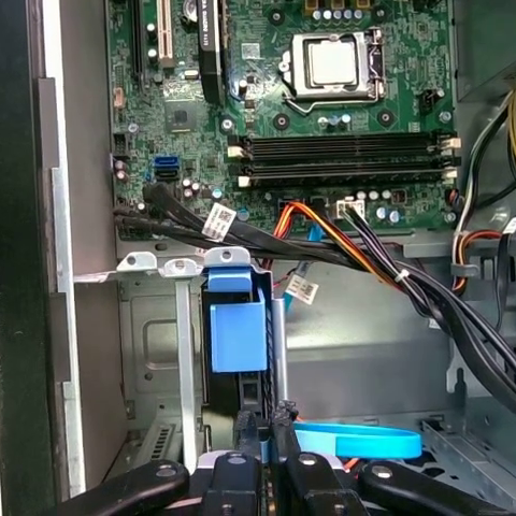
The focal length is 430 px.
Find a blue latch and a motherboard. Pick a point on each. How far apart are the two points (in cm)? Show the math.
Blue latch: pixel (360, 441), depth ≈ 15.8 cm
Motherboard: pixel (253, 104), depth ≈ 29.8 cm
Gap across the image ≈ 18.1 cm
Depth gap = 29.8 − 15.8 = 14.0 cm
Straight-line distance = √(gap across the image² + depth gap²) = √(18.1² + 14.0²) = 22.9 cm
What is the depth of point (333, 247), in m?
0.258
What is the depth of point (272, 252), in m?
0.243
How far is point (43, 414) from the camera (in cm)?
14.4
